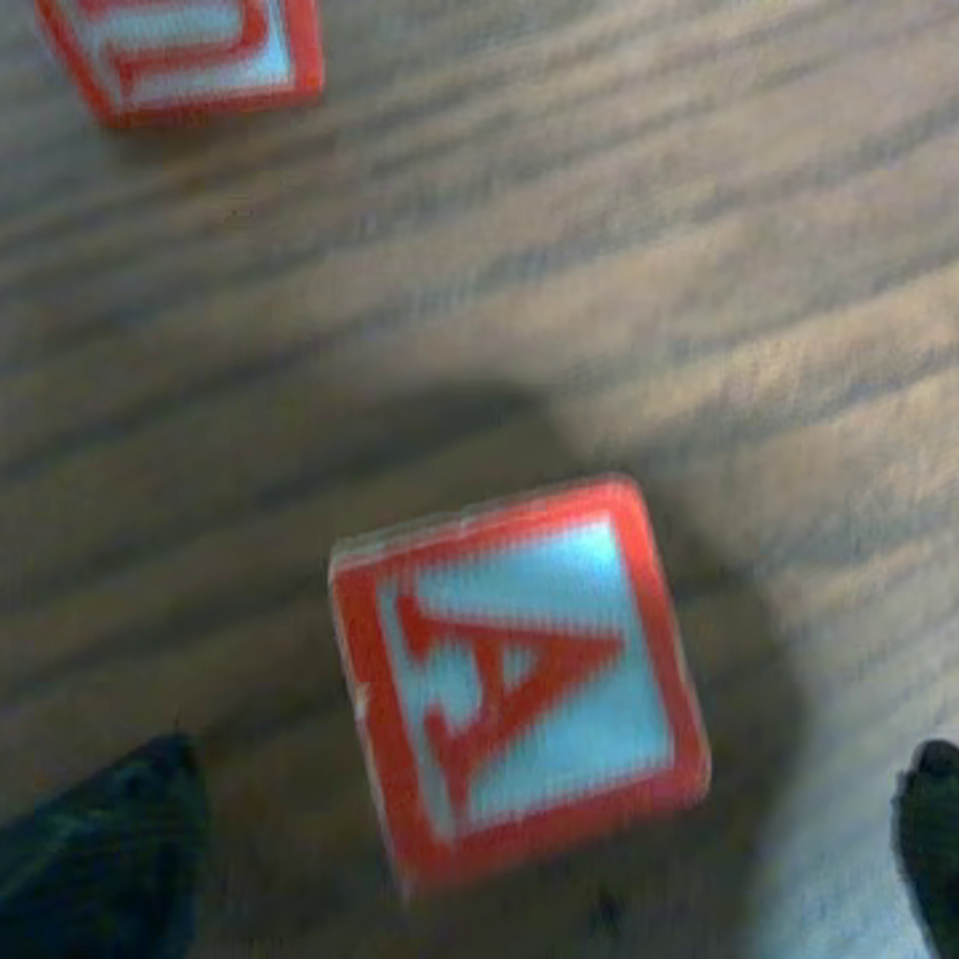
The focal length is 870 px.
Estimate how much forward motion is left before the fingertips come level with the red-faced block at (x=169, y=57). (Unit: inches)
Roughly 1.7 inches.
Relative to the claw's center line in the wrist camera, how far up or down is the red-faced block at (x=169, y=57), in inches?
Up: 2.9 inches.
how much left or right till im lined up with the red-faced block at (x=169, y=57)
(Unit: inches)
Left: 1.8 inches.
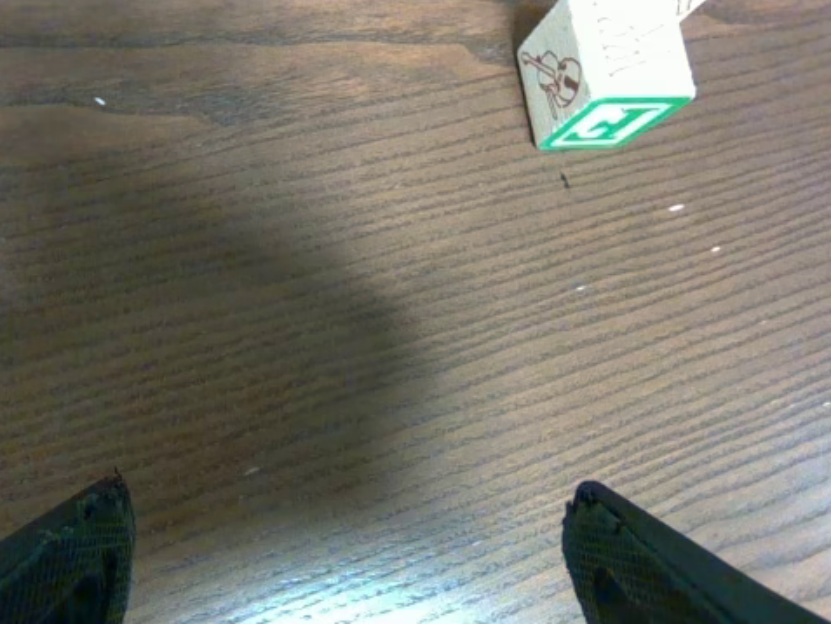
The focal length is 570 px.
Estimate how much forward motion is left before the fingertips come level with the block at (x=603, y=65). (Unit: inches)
Roughly 3.1 inches.
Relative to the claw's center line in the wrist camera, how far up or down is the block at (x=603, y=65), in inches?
Up: 2.6 inches.
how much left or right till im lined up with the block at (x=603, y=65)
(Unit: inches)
Right: 2.4 inches.
